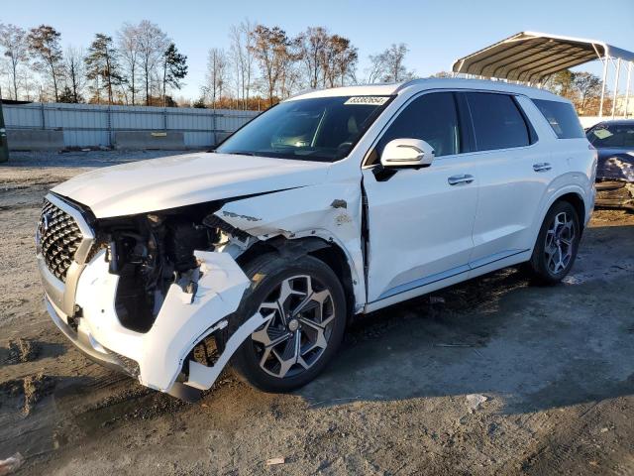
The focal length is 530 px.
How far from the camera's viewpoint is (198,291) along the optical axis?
8.60 ft

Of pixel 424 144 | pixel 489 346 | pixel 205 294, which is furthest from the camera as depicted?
pixel 489 346

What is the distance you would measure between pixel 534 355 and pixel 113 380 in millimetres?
2947

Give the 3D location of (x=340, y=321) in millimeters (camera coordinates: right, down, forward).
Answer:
(149, 537, 3373)

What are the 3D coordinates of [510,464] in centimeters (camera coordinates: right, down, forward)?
(98, 114, 265)

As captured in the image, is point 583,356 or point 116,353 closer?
point 116,353

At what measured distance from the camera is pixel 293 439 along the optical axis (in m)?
2.84

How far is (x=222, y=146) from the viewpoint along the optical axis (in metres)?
4.51

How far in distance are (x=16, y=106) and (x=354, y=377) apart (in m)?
25.9

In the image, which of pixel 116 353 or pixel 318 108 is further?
pixel 318 108

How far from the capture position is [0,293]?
491 centimetres

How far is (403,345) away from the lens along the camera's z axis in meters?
3.95

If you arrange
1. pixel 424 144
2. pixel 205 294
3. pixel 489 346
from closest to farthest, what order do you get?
pixel 205 294 → pixel 424 144 → pixel 489 346

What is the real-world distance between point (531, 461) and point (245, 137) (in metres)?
3.17

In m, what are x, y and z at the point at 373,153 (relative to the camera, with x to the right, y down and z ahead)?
(0.38, -0.57, 3.52)

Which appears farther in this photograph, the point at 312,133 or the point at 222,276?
the point at 312,133

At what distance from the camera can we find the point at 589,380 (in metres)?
3.49

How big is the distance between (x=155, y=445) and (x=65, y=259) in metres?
1.18

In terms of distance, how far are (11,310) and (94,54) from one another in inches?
1834

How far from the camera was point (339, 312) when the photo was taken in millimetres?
3346

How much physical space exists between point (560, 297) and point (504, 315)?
2.95ft

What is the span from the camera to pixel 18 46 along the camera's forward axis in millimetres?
43375

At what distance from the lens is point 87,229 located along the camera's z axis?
2812 millimetres
